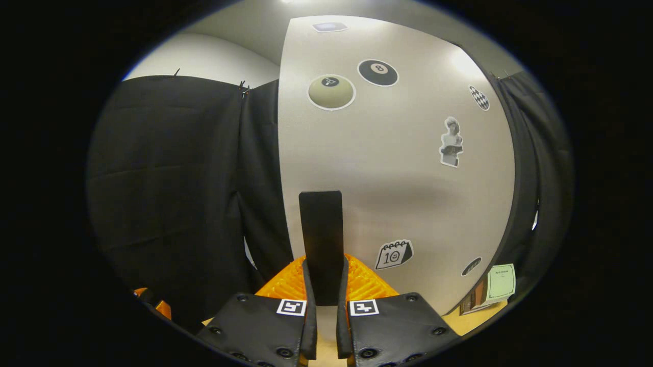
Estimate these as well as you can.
- the upright black handle at (x=321, y=229) camera distance (inches): 4.4
- the door at (x=408, y=168) camera distance (inches): 5.3
- the spot at pixel (x=428, y=214) camera distance (inches): 5.4
- the spot at pixel (x=347, y=298) camera distance (inches): 2.9
